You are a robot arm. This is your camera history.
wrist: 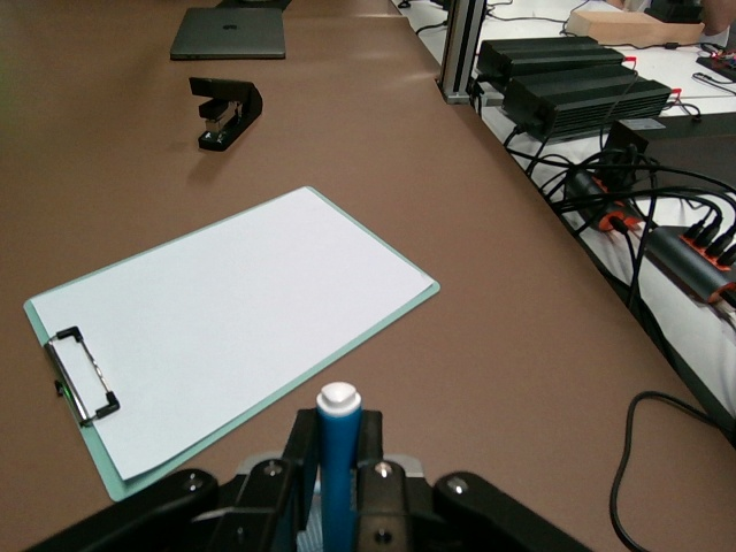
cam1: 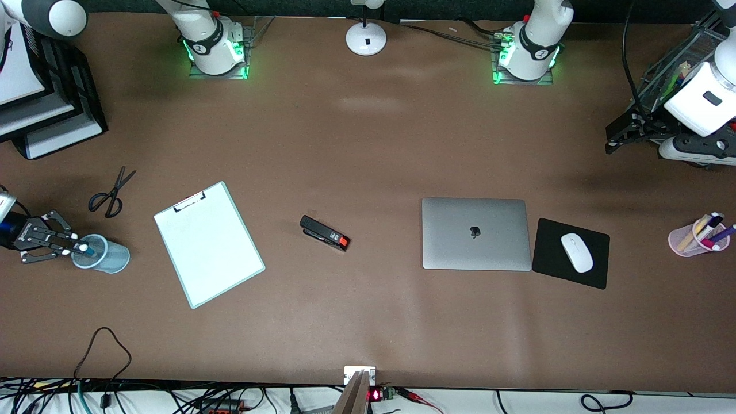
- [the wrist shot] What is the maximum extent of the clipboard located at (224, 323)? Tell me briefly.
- The actual length of the clipboard located at (224, 323) is close to 309 mm.
